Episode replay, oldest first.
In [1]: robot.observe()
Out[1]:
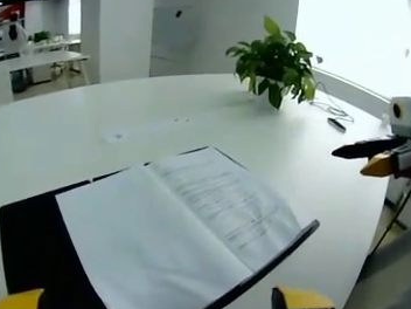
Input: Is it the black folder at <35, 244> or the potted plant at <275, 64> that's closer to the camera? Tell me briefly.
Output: The black folder.
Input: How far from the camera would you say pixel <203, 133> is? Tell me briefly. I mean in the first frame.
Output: Maybe 0.68 meters.
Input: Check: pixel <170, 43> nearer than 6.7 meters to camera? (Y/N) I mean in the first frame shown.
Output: Y
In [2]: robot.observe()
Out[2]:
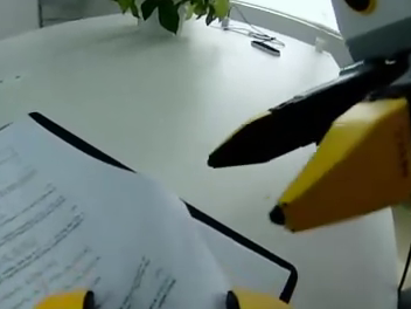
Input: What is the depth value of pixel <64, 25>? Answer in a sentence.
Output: That's 0.82 meters.
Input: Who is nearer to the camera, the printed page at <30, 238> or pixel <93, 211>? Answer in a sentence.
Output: The closer one is the printed page at <30, 238>.
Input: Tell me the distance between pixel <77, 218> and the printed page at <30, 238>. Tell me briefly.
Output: roughly 0.04 meters
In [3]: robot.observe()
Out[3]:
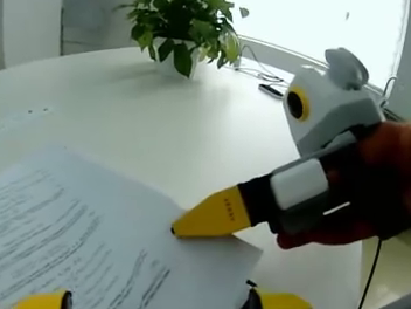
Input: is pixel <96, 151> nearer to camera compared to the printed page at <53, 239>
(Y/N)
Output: N
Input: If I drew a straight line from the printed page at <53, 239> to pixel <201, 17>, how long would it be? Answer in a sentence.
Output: I'd say 0.69 meters.
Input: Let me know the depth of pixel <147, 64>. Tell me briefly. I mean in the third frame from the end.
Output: Maybe 3.03 meters.
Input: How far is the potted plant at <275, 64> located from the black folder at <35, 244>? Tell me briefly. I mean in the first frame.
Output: roughly 0.97 meters
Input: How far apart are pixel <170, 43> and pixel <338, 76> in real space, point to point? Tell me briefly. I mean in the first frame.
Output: About 2.35 meters apart.
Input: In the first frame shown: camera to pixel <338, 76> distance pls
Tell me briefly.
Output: Close to 2.17 meters.
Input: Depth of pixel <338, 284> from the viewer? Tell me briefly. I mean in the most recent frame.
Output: Roughly 0.22 meters.
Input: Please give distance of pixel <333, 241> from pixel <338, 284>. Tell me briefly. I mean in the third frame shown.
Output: Roughly 0.11 meters.
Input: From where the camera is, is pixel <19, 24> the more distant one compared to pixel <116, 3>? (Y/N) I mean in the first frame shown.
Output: Y
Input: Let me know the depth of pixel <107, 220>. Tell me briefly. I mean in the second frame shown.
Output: Roughly 0.14 meters.
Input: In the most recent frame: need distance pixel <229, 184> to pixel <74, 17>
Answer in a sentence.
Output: It comes to 3.51 meters.
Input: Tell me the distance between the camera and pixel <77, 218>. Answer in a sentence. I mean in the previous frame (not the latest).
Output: The depth is 0.14 meters.
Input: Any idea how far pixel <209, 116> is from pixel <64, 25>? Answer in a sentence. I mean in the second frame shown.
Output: It's about 0.93 meters.
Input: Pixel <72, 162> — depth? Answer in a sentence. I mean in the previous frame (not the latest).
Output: The depth is 0.18 meters.
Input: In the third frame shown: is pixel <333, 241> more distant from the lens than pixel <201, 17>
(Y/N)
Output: N
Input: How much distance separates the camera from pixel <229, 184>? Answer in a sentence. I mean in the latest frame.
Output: It's about 0.33 meters away.
